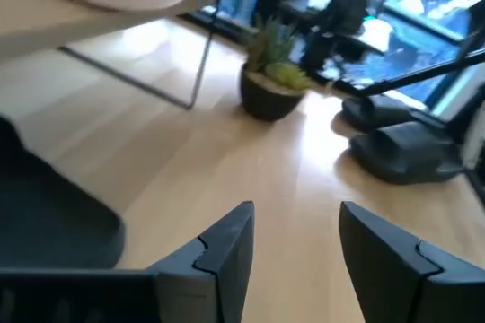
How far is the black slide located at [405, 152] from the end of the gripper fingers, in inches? 15.0in
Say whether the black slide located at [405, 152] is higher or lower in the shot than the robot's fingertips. higher
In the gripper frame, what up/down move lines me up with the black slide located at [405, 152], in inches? down: 3.0in
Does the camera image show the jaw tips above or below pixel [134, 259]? above
